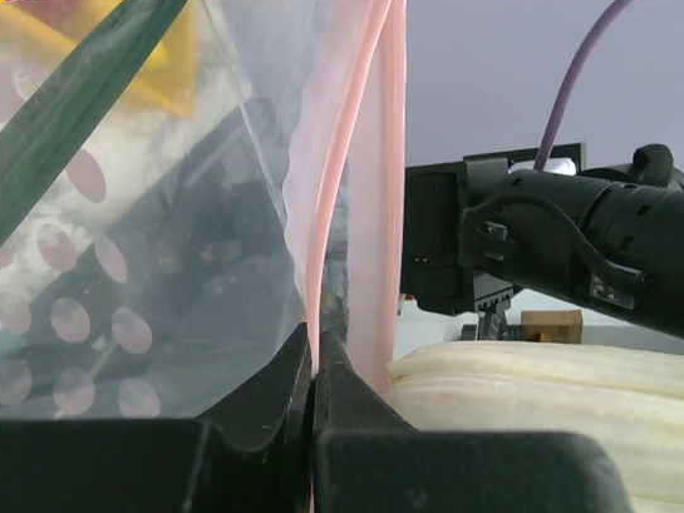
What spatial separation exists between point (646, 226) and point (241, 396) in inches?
6.51

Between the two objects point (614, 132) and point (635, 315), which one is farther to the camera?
point (614, 132)

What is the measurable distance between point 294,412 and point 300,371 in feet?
0.066

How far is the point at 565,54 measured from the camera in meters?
0.702

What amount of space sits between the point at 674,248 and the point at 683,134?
71.0 centimetres

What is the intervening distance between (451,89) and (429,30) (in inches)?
3.67

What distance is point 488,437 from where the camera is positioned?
0.032 meters

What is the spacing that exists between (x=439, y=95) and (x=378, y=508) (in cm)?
80.8

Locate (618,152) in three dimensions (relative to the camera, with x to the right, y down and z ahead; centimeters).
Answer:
(43.2, -16.2, 77.6)

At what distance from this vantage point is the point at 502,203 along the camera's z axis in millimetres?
227

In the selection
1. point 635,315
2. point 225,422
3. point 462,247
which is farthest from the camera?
point 462,247

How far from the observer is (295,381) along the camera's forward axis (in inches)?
3.80

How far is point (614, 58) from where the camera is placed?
0.695m

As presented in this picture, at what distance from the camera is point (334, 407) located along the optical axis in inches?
3.27

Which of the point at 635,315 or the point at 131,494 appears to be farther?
the point at 635,315

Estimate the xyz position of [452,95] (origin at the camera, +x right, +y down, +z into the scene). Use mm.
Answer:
(171, -248, 773)

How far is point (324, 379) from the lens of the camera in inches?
3.85

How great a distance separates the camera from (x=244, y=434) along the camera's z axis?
0.069 meters

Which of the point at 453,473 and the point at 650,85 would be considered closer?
the point at 453,473

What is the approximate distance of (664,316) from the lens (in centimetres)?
17.5

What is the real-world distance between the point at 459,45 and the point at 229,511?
0.776m

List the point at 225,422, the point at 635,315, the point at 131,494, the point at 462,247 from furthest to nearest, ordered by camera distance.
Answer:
1. the point at 462,247
2. the point at 635,315
3. the point at 225,422
4. the point at 131,494

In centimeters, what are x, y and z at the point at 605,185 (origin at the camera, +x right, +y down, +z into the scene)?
(11.0, -3.0, 20.7)
